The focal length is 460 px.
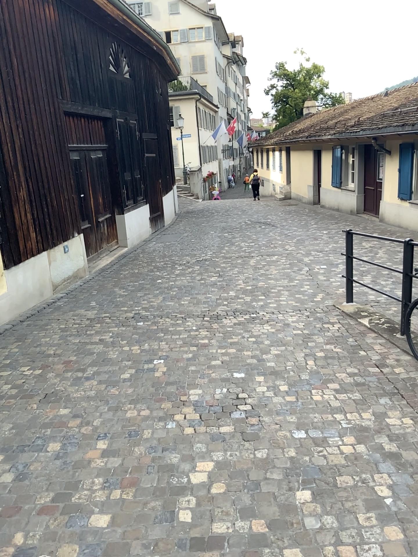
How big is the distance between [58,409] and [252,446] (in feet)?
5.10

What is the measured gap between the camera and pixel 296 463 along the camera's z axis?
2688mm

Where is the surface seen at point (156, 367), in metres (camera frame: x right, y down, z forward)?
(-0.47, 0.87, 4.23)

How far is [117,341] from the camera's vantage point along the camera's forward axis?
4.99 metres

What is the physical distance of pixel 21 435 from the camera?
125 inches

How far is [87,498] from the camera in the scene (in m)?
2.48

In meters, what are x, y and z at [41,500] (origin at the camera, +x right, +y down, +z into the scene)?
(-0.89, 1.22, 2.48)

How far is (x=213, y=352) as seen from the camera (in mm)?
4531

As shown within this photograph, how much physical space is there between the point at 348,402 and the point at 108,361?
2248 mm

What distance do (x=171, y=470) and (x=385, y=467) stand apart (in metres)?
1.21

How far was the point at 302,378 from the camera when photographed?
3.84 m

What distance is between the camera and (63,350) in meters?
4.82

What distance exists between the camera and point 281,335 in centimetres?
490

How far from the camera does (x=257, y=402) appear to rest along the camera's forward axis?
3.47 metres

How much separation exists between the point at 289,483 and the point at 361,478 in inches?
15.4

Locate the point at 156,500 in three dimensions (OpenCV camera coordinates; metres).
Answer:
(-0.27, 1.20, 2.44)

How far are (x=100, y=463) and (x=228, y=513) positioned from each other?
91 cm
